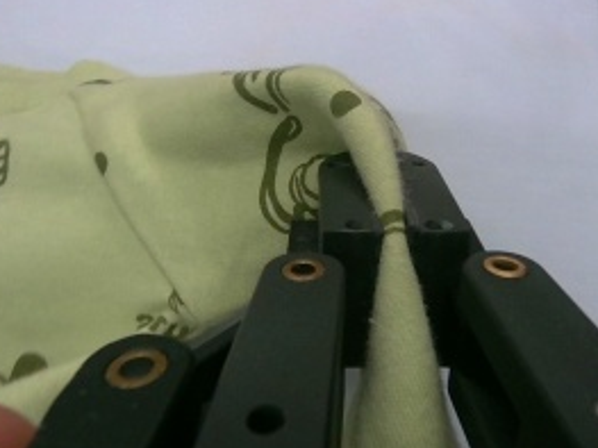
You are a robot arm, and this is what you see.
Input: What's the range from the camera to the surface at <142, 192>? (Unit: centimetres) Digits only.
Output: 14.8
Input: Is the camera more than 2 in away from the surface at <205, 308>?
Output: Yes
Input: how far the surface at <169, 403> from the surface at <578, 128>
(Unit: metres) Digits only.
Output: 0.181
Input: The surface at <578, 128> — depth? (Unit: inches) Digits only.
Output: 7.0
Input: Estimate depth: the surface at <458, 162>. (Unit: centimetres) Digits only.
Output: 17.6
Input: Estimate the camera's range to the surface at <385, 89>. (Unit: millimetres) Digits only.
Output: 199
